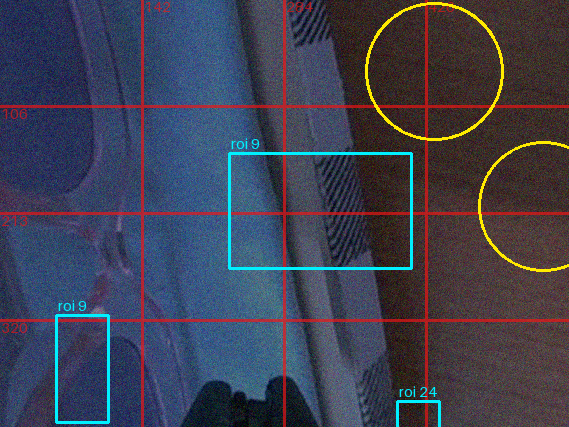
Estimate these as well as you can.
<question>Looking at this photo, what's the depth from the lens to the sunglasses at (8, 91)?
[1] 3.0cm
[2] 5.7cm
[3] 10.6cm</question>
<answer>[3] 10.6cm</answer>
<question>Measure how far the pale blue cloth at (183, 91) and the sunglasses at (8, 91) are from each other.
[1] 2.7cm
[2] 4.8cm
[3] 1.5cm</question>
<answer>[1] 2.7cm</answer>
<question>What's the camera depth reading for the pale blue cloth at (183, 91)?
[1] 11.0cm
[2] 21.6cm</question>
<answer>[1] 11.0cm</answer>
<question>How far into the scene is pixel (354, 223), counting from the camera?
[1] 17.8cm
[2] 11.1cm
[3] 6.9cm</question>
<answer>[2] 11.1cm</answer>
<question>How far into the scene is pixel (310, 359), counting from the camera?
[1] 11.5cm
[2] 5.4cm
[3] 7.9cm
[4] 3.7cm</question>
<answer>[1] 11.5cm</answer>
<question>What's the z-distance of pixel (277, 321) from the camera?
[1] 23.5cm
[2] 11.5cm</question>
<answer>[2] 11.5cm</answer>
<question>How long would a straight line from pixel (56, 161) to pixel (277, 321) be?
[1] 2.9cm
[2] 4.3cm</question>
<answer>[2] 4.3cm</answer>
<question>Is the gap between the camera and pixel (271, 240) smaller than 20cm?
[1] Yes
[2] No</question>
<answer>[1] Yes</answer>
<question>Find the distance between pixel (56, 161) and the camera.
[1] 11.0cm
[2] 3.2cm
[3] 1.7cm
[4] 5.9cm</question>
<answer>[1] 11.0cm</answer>
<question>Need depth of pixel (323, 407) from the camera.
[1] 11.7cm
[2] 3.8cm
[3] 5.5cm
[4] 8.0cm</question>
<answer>[1] 11.7cm</answer>
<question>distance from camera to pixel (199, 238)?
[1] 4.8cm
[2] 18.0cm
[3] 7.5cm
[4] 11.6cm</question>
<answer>[4] 11.6cm</answer>
